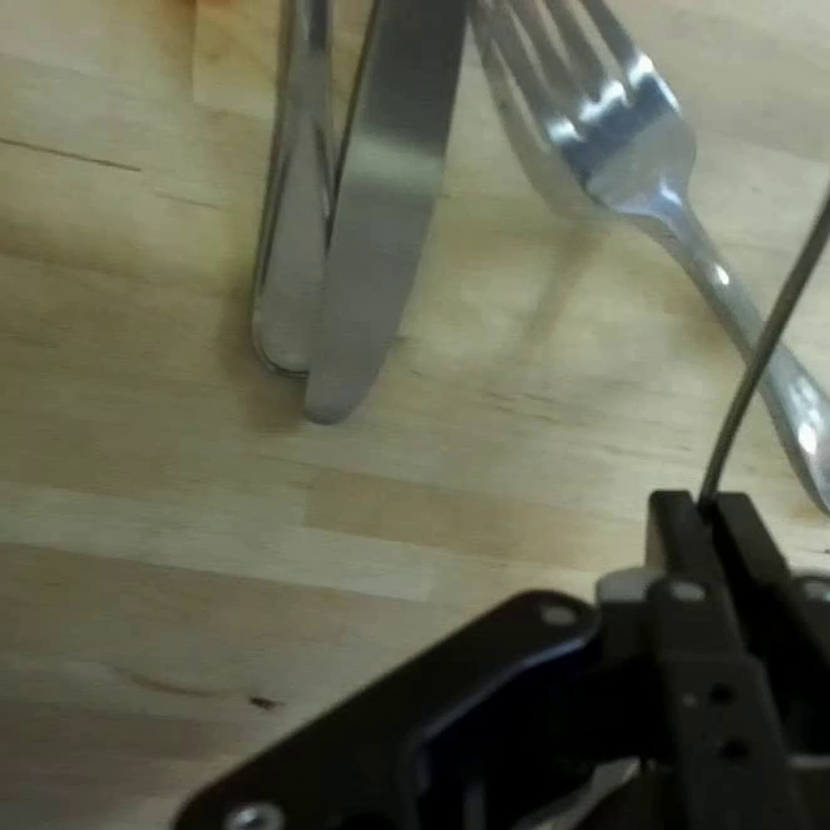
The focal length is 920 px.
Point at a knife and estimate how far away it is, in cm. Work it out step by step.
Location: (396, 142)
Endpoints: (335, 201), (430, 217)
Size in pixels = √((430 − 335)² + (217 − 201)²) = 96 px
Actual size ≈ 2.2 cm
Depth = focal length × actual size ÷ size in pixels = 920 × 2.2 ÷ 96 = 21.1 cm
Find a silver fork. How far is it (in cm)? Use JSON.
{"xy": [597, 127], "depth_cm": 20.3}
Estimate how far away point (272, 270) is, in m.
0.223
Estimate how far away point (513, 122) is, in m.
0.208
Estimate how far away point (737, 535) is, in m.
0.147
